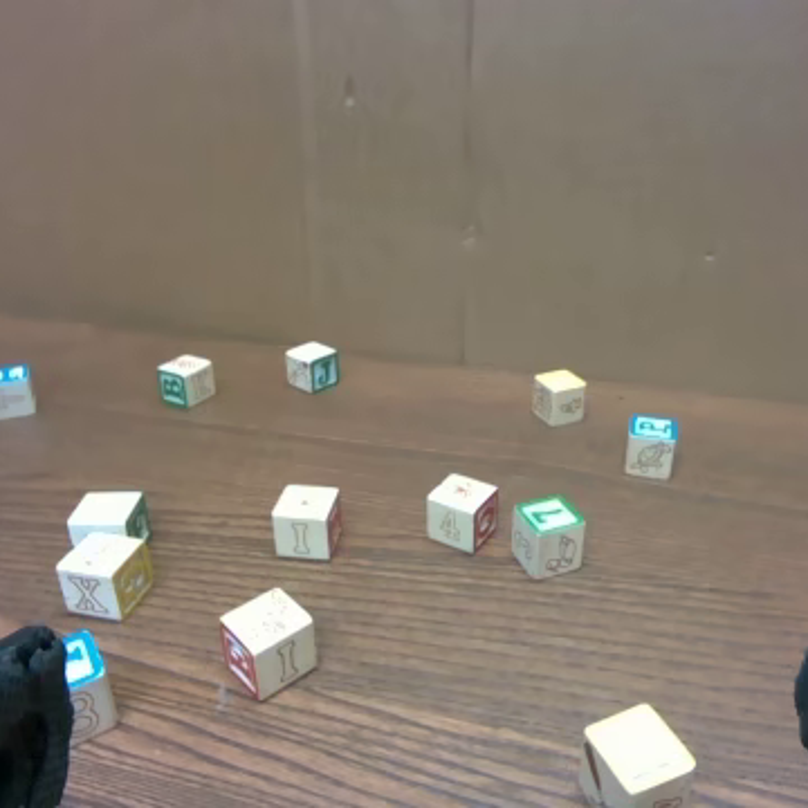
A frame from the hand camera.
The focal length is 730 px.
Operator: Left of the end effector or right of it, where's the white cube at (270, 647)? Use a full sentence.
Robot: Relative to my fingers, the white cube at (270, 647) is on my left.
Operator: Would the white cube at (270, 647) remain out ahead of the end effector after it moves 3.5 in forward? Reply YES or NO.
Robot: YES
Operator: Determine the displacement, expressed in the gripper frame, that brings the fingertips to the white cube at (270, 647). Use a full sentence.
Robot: The TCP reaches the white cube at (270, 647) after a tool-frame translation of 3.1 in to the left, 6.0 in down and 6.5 in forward.
